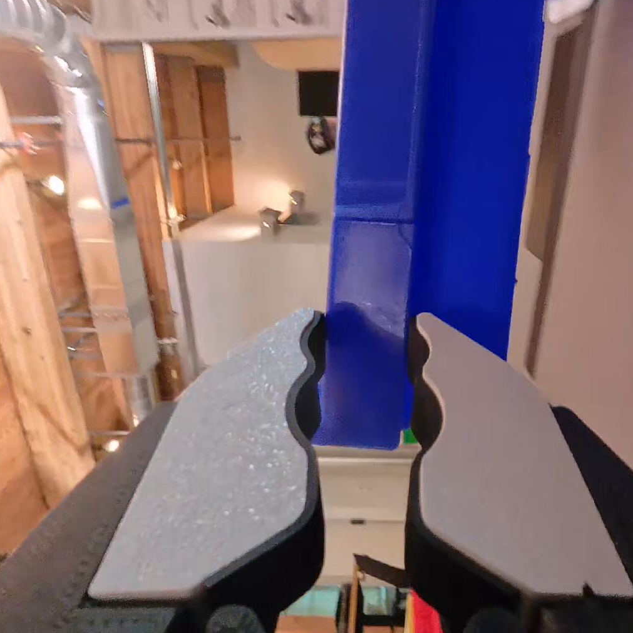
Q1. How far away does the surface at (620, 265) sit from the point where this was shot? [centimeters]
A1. 40.8

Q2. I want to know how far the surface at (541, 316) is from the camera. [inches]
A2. 23.7

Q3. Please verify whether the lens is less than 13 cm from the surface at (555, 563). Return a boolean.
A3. true

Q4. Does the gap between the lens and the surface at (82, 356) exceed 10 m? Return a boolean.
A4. false

